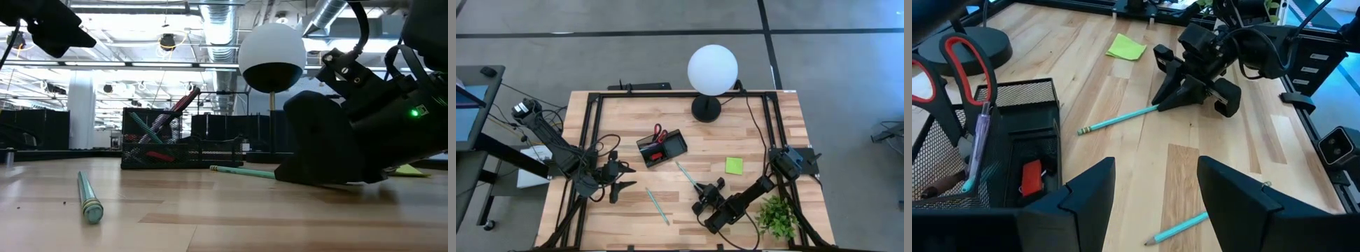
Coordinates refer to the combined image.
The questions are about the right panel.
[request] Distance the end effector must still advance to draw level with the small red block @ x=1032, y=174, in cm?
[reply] 13.4 centimetres more.
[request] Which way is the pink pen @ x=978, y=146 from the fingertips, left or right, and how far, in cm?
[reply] Approximately 14.7 centimetres to the left.
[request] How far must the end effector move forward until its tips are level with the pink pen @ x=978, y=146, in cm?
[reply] The pink pen @ x=978, y=146: 8.0 centimetres.
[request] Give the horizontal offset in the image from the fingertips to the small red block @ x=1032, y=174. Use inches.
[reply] I'd say 5.3 inches to the left.
